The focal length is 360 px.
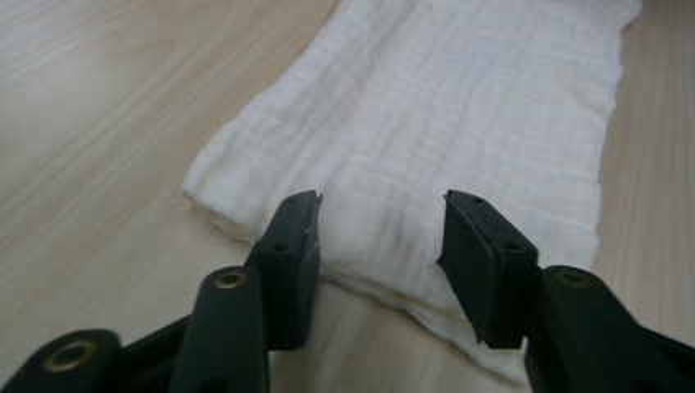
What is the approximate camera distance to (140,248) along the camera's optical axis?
110mm

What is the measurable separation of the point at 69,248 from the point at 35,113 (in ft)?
0.190

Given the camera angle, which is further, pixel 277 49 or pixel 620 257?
pixel 277 49

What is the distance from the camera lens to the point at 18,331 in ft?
0.313

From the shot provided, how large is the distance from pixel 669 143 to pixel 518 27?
9.4cm

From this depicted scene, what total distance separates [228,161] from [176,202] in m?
0.023

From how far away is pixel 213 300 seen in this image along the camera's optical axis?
6.2 centimetres

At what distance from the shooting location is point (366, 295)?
0.372 ft

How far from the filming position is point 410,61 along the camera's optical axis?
0.532ft

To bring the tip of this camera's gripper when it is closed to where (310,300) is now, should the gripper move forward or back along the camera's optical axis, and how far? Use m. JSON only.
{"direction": "back", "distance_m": 0.032}

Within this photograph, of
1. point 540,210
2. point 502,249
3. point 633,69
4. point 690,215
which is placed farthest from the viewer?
point 633,69

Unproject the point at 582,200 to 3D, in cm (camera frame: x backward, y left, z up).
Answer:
(-13.7, -9.2, -0.2)

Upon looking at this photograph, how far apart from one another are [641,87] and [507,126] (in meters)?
0.102

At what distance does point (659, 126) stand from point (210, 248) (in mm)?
216

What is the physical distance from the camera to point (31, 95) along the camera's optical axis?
13.1 cm

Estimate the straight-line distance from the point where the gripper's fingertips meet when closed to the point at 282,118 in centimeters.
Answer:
5.1

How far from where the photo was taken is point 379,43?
0.162 m

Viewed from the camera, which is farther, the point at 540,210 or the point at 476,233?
the point at 540,210

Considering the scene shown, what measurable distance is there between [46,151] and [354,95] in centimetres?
11.3

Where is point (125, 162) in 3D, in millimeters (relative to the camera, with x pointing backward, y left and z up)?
(-124, 77, 12)

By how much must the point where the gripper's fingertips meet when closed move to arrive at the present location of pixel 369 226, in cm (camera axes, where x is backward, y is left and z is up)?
(-0.3, 0.3, -0.3)

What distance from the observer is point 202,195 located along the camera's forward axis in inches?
4.41

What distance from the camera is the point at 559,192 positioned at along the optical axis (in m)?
0.138

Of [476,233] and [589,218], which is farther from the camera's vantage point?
[589,218]

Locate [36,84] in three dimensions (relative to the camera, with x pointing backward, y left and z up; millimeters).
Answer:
(-134, 118, 43)

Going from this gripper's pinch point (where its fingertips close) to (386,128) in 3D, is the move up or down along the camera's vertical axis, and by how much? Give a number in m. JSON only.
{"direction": "up", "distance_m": 0.033}

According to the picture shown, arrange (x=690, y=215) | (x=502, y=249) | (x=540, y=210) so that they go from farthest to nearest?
(x=690, y=215) → (x=540, y=210) → (x=502, y=249)
